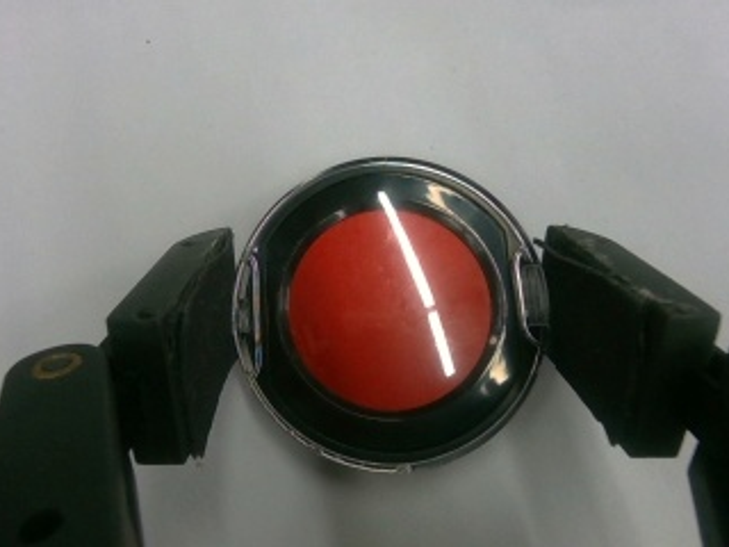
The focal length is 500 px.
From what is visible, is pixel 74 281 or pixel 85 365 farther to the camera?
pixel 74 281

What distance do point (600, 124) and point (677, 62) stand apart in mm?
26

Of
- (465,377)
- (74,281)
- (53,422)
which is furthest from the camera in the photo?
(74,281)

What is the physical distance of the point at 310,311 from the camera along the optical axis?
0.274 ft

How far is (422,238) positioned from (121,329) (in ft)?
0.161

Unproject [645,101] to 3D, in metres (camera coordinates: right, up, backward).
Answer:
(0.066, 0.040, -0.116)

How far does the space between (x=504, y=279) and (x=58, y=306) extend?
3.58 inches

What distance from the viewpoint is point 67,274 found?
0.105 m

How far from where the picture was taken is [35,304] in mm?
103

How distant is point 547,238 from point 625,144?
42 mm

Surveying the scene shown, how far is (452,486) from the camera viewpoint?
9.7cm

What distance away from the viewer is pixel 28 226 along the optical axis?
0.107 metres

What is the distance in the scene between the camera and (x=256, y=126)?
0.113m

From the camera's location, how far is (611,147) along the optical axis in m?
0.113

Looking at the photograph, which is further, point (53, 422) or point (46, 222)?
point (46, 222)

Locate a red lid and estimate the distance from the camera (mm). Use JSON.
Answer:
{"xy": [388, 308], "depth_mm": 83}

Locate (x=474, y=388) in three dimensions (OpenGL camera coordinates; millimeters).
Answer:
(18, -19, -82)

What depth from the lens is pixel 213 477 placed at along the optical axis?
0.096 meters
